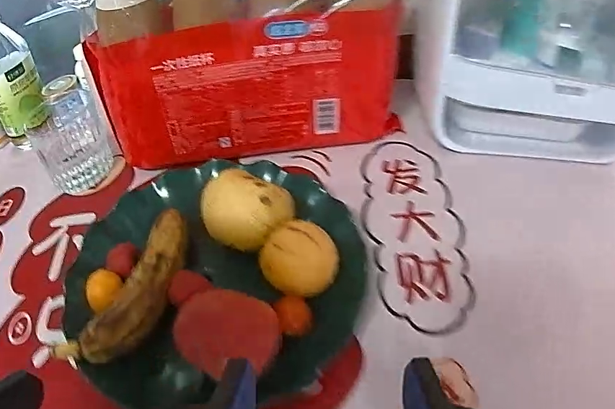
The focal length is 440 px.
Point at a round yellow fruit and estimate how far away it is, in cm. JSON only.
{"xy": [300, 254], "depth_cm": 29.3}
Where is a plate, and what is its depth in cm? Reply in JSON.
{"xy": [152, 381], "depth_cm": 27.5}
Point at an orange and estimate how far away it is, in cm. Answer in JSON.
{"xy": [104, 283], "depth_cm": 29.3}
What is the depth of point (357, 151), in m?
0.440
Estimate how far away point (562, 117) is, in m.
0.371
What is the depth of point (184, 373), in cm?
28.4
